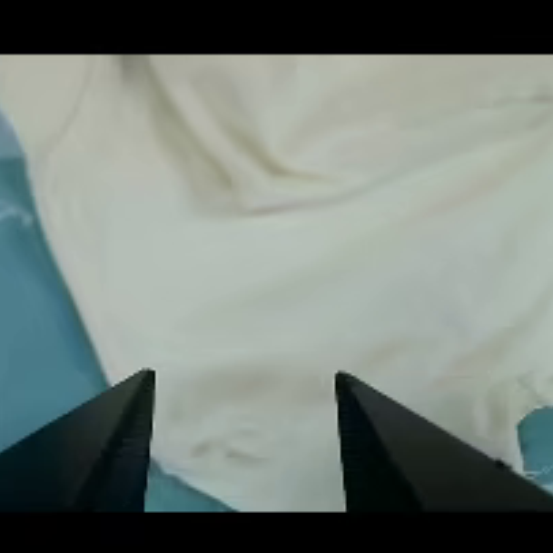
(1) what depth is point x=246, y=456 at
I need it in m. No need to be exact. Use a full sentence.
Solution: Seen from the camera, point x=246, y=456 lies at a depth of 0.32 metres.
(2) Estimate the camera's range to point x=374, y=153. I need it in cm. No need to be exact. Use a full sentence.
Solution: Point x=374, y=153 lies at roughly 25 centimetres from the camera.
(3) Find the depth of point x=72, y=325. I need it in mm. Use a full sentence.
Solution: Seen from the camera, point x=72, y=325 lies at a depth of 237 millimetres.
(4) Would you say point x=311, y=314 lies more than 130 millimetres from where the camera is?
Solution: yep
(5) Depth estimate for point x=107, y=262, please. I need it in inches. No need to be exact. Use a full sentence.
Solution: The range from the camera to point x=107, y=262 is 9 inches.
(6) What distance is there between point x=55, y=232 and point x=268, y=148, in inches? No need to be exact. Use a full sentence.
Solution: The actual distance between point x=55, y=232 and point x=268, y=148 is close to 3 inches.
